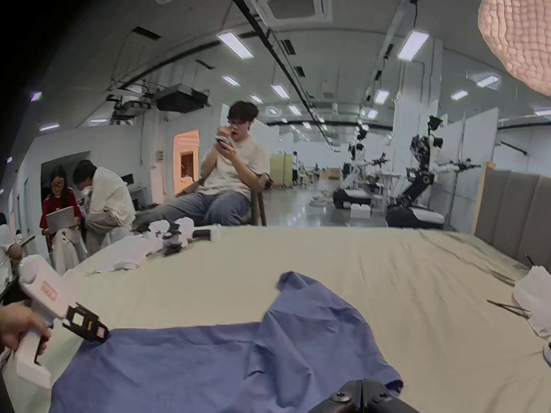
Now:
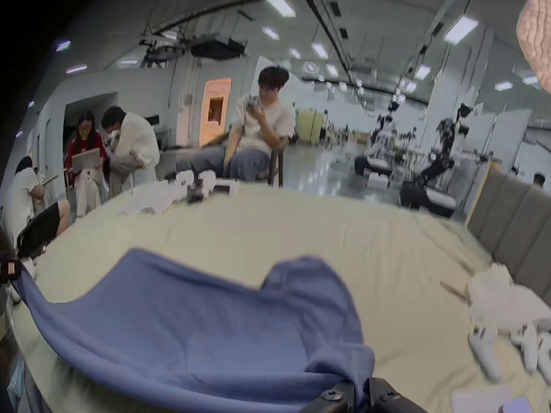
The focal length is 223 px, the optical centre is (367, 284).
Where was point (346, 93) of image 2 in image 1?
[311, 132]
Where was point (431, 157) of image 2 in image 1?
[411, 176]
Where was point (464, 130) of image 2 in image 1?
[439, 142]
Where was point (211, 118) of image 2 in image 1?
[184, 174]
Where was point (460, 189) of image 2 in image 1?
[442, 204]
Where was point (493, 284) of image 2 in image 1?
[539, 288]
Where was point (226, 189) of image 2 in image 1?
[207, 234]
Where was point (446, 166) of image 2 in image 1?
[427, 182]
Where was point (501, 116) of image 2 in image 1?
[468, 122]
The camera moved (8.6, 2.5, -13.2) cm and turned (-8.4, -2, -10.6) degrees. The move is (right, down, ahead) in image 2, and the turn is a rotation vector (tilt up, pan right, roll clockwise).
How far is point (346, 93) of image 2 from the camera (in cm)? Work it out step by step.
Same point in image 1: (311, 132)
Lens distortion: too large to triangulate
Estimated depth ~ 524.6 cm
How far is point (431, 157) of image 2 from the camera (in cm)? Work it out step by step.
Same point in image 1: (411, 176)
Lens distortion: too large to triangulate
Estimated depth ~ 235.0 cm
